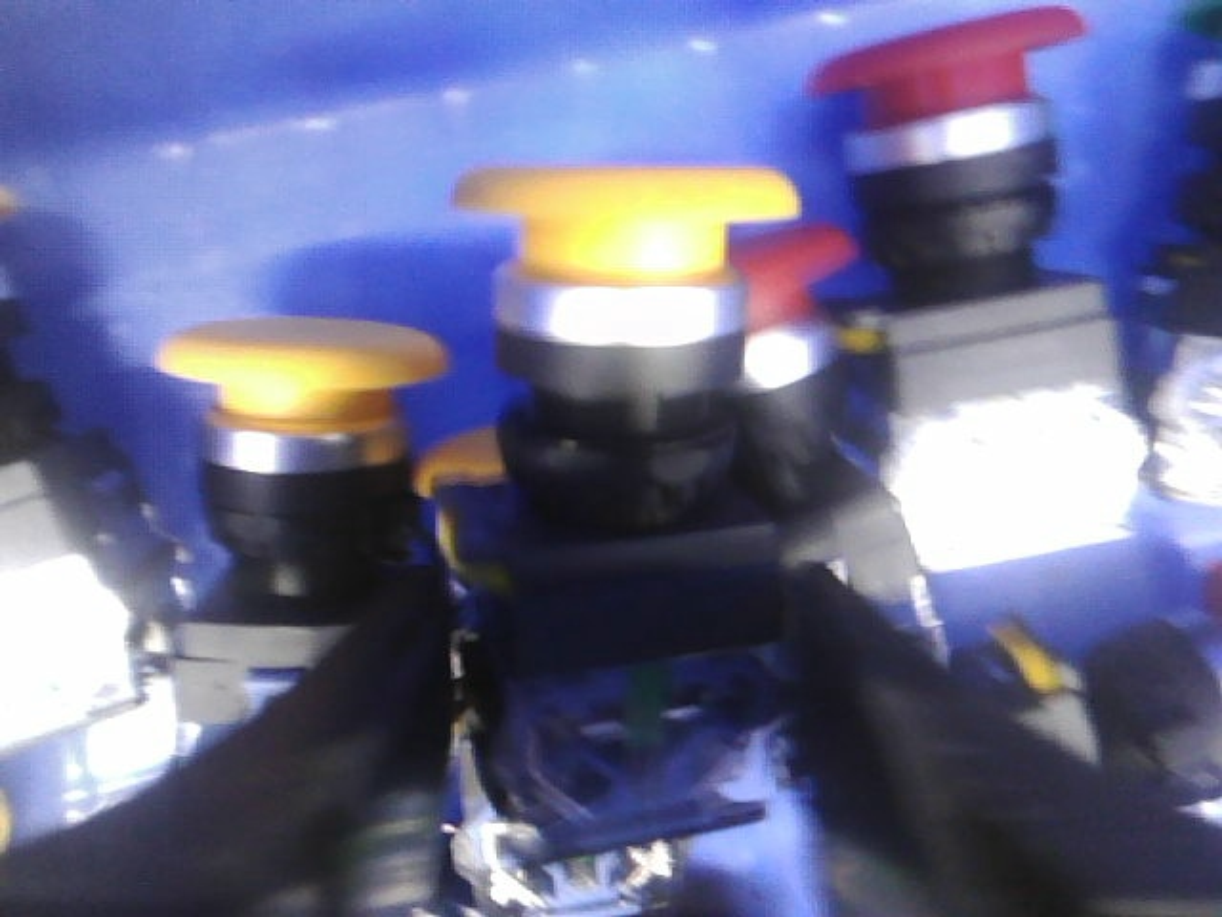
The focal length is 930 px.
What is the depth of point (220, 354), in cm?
12.0
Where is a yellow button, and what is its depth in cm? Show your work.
Position in the image: (604, 224)
Edges: (627, 167), (627, 283)
Size in pixels = 283 − 167 = 116 px
Real size ≈ 1.2 cm
Depth = focal length × real size ÷ size in pixels = 930 × 1.2 ÷ 116 = 9.6 cm
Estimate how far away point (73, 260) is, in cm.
15.4
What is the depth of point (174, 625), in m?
0.131
